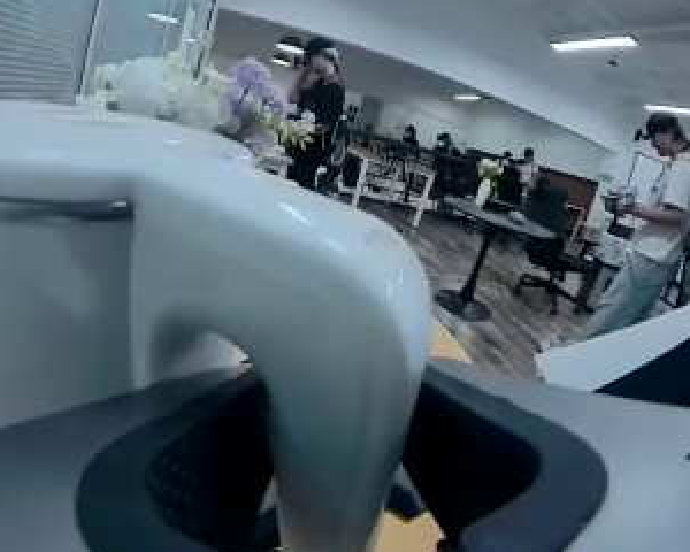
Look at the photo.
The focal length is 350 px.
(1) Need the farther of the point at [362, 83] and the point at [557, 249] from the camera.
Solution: The point at [362, 83]
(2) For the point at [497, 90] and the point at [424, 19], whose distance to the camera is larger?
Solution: The point at [497, 90]
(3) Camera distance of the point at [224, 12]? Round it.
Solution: 330 centimetres
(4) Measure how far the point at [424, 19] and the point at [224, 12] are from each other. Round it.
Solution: 261 centimetres
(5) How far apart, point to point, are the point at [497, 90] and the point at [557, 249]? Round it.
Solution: 282 centimetres
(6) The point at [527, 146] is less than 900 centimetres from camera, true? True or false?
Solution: True
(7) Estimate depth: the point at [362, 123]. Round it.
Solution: 457 centimetres
